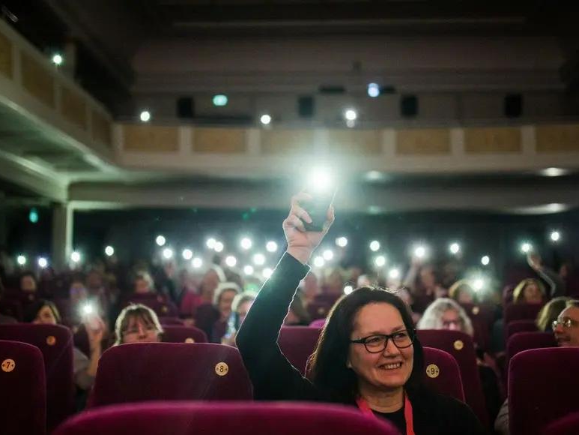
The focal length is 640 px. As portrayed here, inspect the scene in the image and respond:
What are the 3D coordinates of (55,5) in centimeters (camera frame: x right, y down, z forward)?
(-463, -418, 1266)

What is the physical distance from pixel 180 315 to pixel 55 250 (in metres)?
8.29

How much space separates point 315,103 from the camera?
58.7 feet

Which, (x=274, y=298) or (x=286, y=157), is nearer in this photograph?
(x=274, y=298)

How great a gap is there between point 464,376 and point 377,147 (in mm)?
11659

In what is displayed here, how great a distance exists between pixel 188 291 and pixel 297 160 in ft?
21.4

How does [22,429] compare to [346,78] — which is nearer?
[22,429]

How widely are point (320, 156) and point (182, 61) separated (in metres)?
5.78

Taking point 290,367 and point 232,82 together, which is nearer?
point 290,367

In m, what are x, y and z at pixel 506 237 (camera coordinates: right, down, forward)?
(6.62, 0.61, 19.55)

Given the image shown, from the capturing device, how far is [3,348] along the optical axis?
84.5 inches

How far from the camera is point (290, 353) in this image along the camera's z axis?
2.85 meters

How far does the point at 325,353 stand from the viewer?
1.88 meters

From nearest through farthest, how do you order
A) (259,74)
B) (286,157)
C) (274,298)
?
(274,298)
(286,157)
(259,74)

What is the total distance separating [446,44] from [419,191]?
4.35m

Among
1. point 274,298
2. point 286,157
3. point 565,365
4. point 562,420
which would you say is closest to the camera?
point 562,420

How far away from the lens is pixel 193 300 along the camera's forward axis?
26.1 feet

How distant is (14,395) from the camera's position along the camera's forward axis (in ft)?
6.94

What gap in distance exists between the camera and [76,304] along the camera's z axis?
7.36 meters

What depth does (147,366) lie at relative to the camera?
7.20 feet

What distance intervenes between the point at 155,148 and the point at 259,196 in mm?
3134

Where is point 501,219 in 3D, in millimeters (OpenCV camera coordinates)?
(6294, 56, 19053)

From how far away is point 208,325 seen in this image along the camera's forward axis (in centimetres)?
577
